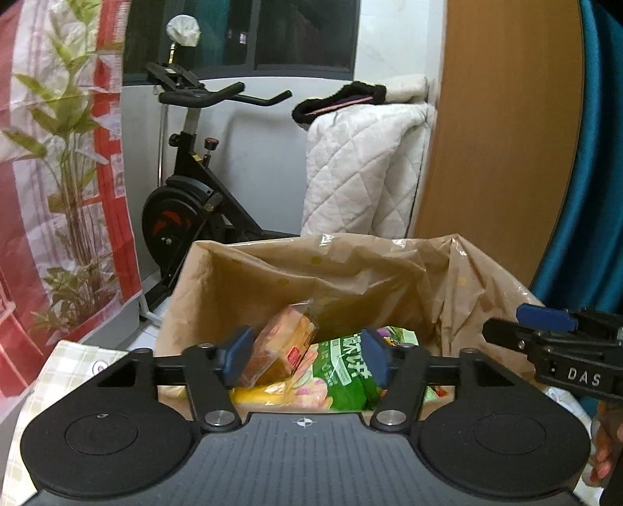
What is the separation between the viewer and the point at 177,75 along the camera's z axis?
2.795 feet

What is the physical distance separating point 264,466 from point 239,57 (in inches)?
54.90

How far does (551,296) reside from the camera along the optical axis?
1.456 feet

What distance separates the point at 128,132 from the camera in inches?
39.76

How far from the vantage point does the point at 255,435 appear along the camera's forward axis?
0.177ft

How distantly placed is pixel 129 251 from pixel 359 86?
0.881 m

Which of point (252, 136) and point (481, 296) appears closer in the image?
point (481, 296)

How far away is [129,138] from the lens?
102.7 cm

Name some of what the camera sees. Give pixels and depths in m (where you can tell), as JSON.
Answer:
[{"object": "green packet", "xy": [342, 373]}, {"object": "yellow wrapper", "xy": [264, 395]}, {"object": "white quilt", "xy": [361, 167], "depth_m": 0.620}, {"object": "brown bag", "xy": [350, 273], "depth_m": 0.296}, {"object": "exercise bike", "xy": [187, 195], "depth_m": 0.998}, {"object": "orange packet", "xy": [282, 346]}]

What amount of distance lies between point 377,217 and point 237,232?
55.2cm

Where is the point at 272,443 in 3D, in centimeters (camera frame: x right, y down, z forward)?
(-0.7, 3.8, 5.2)

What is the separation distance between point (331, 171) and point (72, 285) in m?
0.788

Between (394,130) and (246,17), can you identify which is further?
(246,17)

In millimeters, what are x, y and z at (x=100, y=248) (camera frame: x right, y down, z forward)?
(-625, -33, 740)

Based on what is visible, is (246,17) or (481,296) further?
(246,17)

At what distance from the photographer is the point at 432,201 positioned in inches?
19.67

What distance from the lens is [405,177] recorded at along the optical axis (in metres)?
0.642

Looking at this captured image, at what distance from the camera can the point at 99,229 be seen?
2.370 ft
